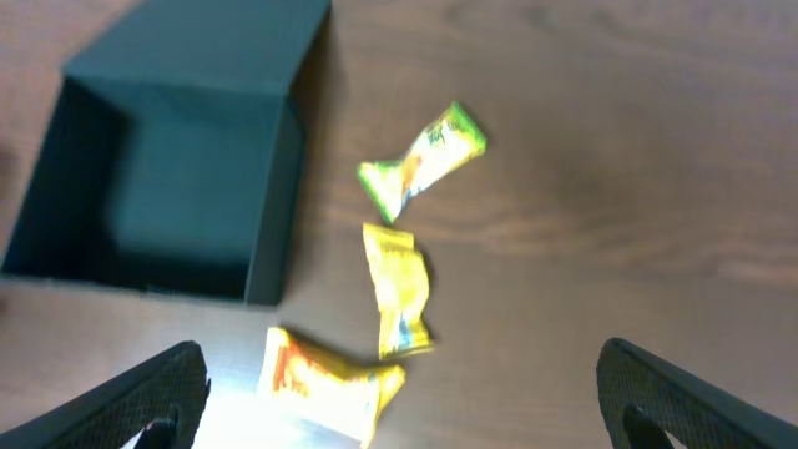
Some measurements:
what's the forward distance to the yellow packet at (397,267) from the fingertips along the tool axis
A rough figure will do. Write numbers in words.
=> twenty-three centimetres
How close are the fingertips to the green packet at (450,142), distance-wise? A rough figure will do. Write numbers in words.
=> thirty-one centimetres
